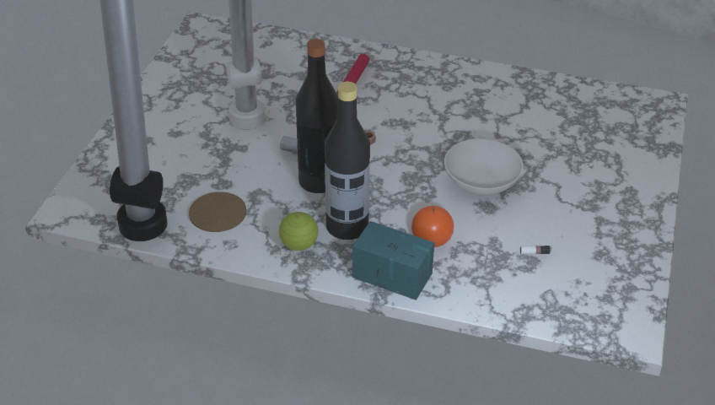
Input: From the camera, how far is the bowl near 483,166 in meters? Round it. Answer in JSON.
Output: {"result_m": 2.0}
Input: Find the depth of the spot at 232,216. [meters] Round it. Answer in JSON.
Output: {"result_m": 1.9}
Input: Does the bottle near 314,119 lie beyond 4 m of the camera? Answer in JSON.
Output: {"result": false}
